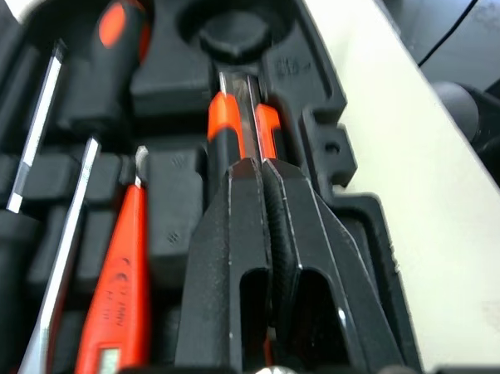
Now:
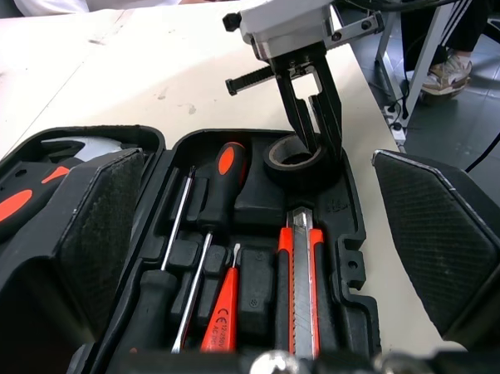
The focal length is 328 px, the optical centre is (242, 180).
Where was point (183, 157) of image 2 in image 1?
[45, 34]
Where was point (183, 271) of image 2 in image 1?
[48, 206]
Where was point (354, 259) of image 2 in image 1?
[333, 139]
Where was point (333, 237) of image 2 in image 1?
[294, 113]
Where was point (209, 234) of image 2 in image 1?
[93, 139]
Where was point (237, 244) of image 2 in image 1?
[141, 147]
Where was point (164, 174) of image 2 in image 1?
[7, 57]
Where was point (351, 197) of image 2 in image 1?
[315, 50]
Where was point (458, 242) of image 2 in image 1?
on the gripper
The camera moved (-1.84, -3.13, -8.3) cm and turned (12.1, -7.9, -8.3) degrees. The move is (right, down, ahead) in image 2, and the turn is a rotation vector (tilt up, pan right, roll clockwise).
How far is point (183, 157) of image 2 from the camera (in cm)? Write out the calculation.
In image 1: (45, 34)
Lens distortion: small
Without the rotation = (45, 34) rotated by (-12.1, 7.9, 8.3) degrees = (128, 97)
Disparity in y = 97 - 157 = -60 px
Pixels from centre = 97 - 180 = -83 px
Depth = (focal length * move down - pixels from centre * move ahead) / disparity = (328 * (-3.13) - (-83) * (-8.3)) / (-60) = (-1026.64 - 688.9) / (-60) = -1715.54 / (-60) = 28.6 cm
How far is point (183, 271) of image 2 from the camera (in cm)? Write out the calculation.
In image 1: (48, 206)
Lens distortion: small
Without the rotation = (48, 206) rotated by (-12.1, 7.9, 8.3) degrees = (94, 249)
Disparity in x = 94 - 183 = -89 px
Pixels from centre = 94 - 242 = -148 px
Depth = (focal length * move right - pixels from centre * move ahead) / disparity = (328 * (-1.84) - (-148) * (-8.3)) / (-89) = (-603.52 - 1228.4) / (-89) = -1831.92 / (-89) = 20.6 cm
